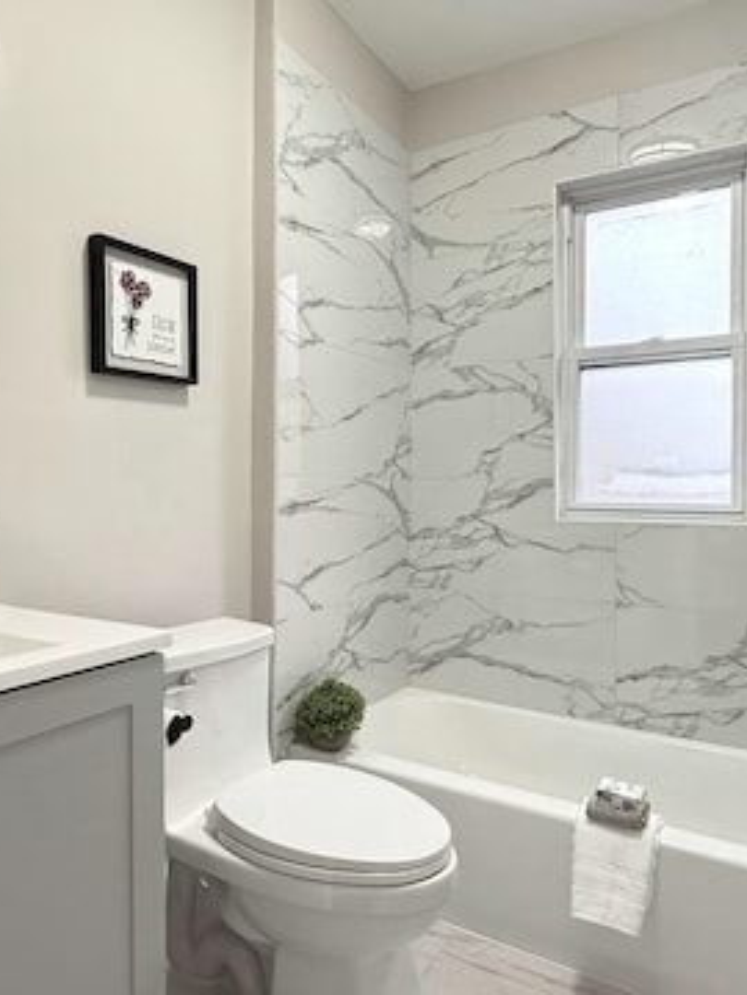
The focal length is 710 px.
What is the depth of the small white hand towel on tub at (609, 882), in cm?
168.8
